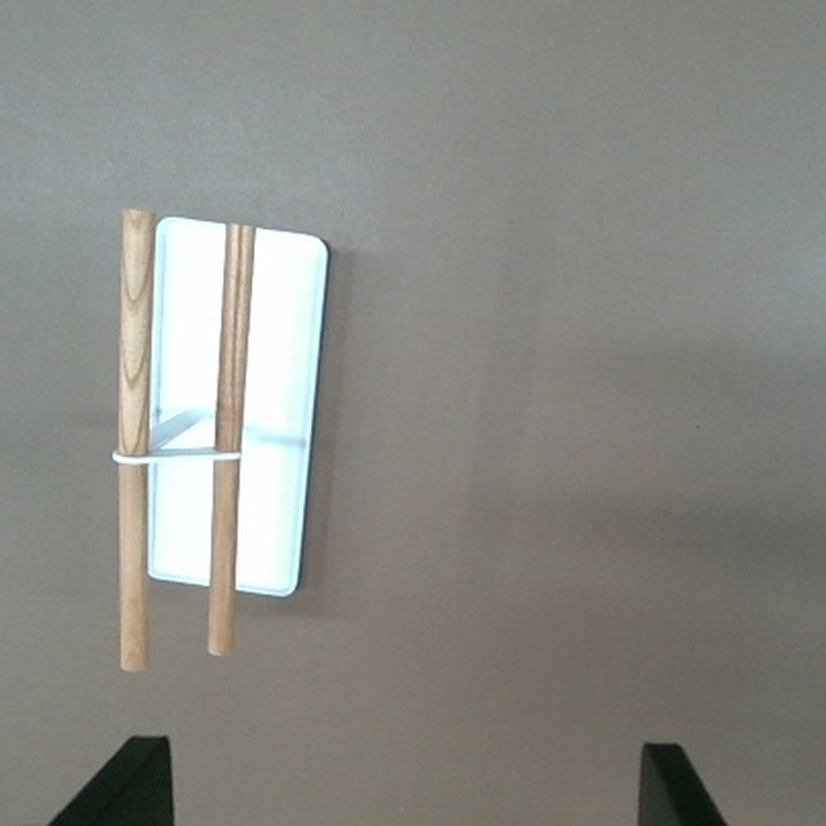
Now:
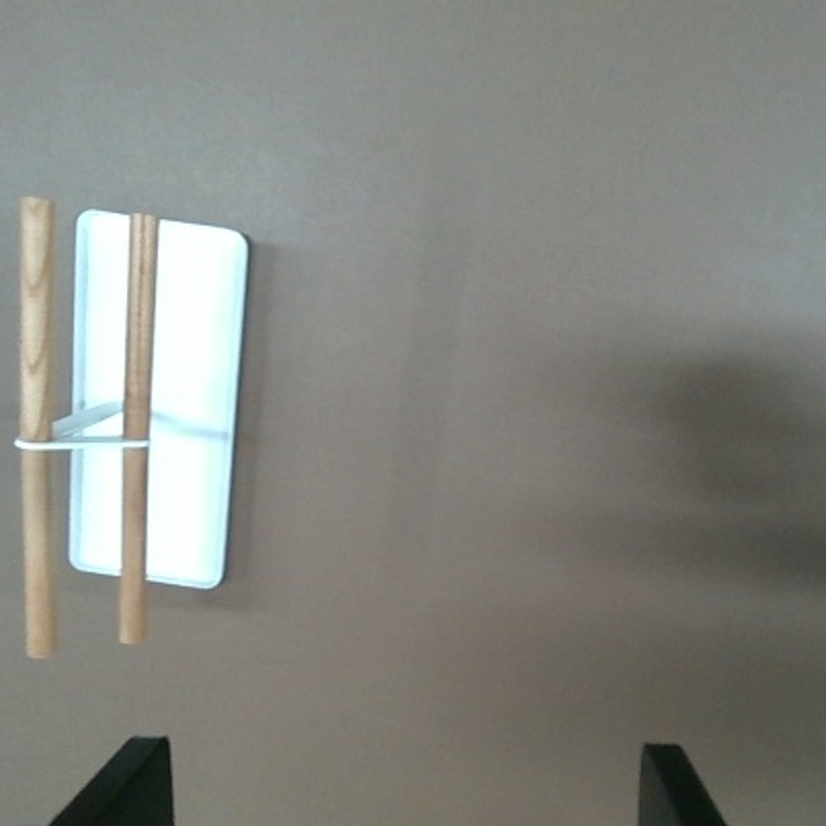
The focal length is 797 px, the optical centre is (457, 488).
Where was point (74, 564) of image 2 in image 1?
[151, 573]
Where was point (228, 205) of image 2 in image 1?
[308, 211]
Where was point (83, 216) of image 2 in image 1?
[162, 223]
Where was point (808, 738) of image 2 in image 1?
out of view
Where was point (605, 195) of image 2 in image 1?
[690, 199]
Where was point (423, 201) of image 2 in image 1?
[505, 206]
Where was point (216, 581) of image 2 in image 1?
[291, 588]
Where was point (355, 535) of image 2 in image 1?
[431, 542]
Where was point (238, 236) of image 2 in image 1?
[319, 242]
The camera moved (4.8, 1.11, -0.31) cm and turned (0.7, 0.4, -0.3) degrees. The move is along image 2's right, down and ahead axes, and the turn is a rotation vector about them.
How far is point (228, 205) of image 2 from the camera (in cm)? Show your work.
In image 1: (308, 211)
Lens distortion: small
With the camera's turn undone = (308, 211) rotated by (-0.7, -0.4, 0.3) degrees = (304, 221)
Parallax in x = 304 - 228 = 76 px
Pixels from centre = 304 - 457 = -153 px
Depth = (focal length × move right - pixels from centre × move ahead) / parallax = (797 × 4.8 - (-153) × (-0.31)) / 76 = (3825.6 - 47.43) / 76 = 3778.17 / 76 = 49.7 cm
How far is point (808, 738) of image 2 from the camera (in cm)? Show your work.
In image 1: out of view, so can't triangulate
Depth by eye ≈ 57.3 cm
